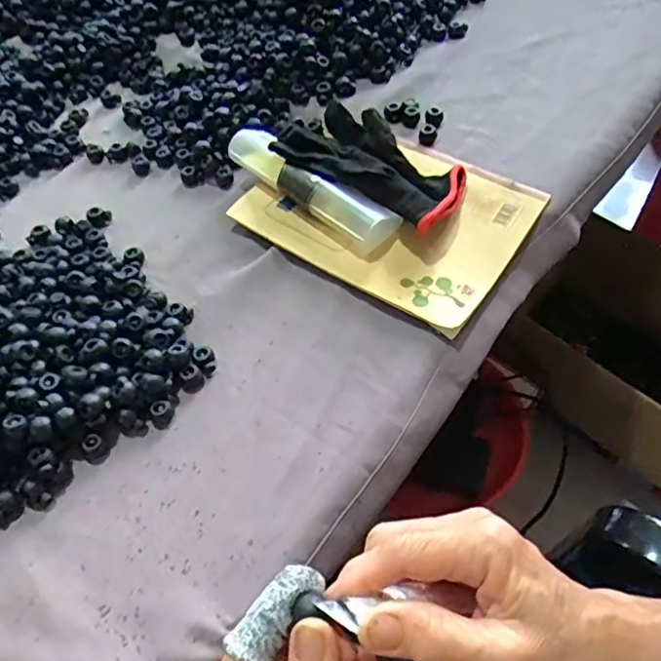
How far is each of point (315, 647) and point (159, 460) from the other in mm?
182

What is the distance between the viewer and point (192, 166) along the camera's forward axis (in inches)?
21.17

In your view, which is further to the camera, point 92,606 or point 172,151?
point 172,151

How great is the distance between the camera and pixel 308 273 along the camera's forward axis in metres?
0.466

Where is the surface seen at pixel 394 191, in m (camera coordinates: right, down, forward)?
(0.047, -0.102, 0.455)

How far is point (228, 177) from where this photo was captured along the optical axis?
532 mm

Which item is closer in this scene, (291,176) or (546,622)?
(546,622)

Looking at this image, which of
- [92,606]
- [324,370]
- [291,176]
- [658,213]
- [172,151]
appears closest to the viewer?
[92,606]

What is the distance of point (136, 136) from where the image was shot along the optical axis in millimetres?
577

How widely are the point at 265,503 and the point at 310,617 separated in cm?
12.4

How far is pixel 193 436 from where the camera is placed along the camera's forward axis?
15.56 inches

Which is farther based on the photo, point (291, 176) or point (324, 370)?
point (291, 176)

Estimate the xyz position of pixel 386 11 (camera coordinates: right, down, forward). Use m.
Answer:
(0.054, -0.308, 0.596)

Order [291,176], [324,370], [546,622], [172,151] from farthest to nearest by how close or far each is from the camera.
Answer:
[172,151], [291,176], [324,370], [546,622]

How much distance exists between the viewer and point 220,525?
36.1 centimetres

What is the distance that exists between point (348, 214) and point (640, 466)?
0.582 meters

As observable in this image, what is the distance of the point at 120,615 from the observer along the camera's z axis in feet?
1.101

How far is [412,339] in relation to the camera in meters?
0.424

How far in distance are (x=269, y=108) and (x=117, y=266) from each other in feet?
0.677

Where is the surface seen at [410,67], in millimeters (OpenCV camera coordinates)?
(76, -250, 587)

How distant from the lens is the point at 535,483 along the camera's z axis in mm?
939

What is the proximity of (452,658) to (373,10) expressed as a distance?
0.558 m

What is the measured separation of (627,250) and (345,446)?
710 millimetres
